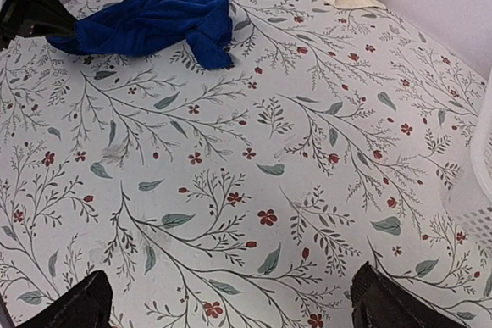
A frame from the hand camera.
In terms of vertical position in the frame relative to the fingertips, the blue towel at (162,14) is further up.
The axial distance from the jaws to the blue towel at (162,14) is 338 millimeters.
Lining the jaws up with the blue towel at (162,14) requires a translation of 90 millimeters left and 88 millimeters up.
